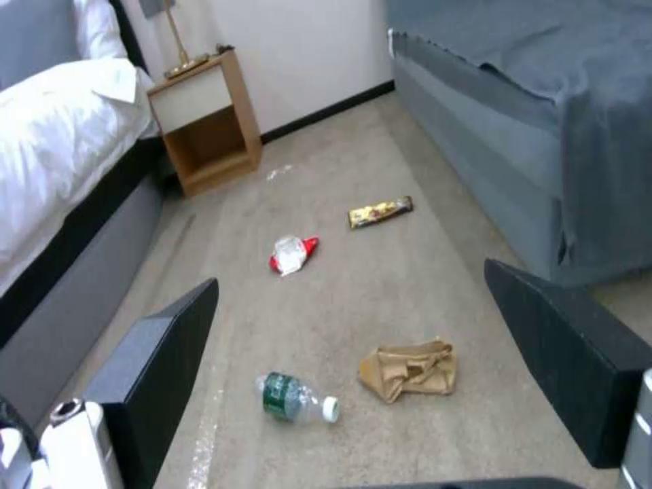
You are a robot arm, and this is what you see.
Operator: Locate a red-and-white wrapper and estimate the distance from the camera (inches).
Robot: (x=292, y=253), 40.0 inches
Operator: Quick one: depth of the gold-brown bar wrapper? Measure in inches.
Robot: 41.4
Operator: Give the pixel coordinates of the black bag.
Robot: not in this picture
